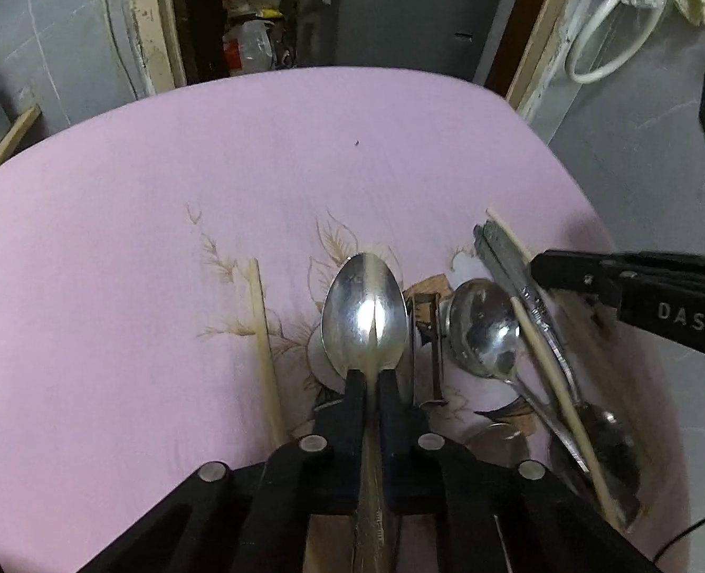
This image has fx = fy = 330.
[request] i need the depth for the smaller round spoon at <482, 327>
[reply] 129 mm, roughly.
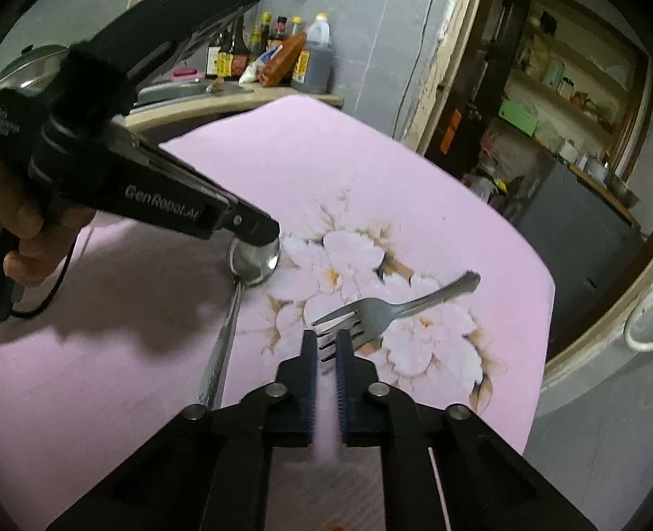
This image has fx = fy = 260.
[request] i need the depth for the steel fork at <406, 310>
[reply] 193 mm, roughly.
